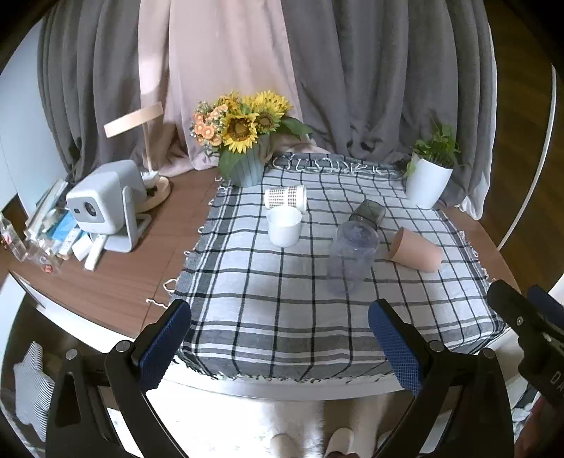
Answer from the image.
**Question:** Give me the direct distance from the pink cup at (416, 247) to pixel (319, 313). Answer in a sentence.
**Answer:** The distance from the pink cup at (416, 247) to pixel (319, 313) is 23.0 cm.

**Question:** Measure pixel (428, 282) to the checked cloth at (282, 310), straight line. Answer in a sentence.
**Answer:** Going straight from pixel (428, 282) to the checked cloth at (282, 310) covers 30.8 cm.

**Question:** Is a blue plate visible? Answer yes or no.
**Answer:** No.

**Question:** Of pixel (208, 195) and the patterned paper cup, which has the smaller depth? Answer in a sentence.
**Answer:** Comparing pixel (208, 195) and the patterned paper cup, the smaller distance from the camera belongs to the patterned paper cup.

